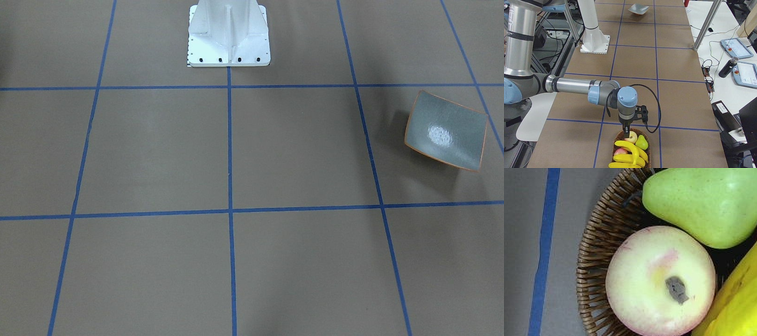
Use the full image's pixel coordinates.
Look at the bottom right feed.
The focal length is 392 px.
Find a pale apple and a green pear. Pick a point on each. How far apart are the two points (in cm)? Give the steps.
Pale apple: pixel (659, 281), depth ≈ 26.5 cm
Green pear: pixel (708, 192), depth ≈ 27.0 cm
Offset in the image plane ≈ 7.0 cm
Depth offset = 27.0 - 26.5 = 0.5 cm
Total distance = √(offset in the image plane² + depth offset²) = √(7.0² + 0.5²) = 7.0 cm
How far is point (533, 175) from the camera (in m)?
0.331
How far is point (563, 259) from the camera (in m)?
0.338
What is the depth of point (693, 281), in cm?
26.8
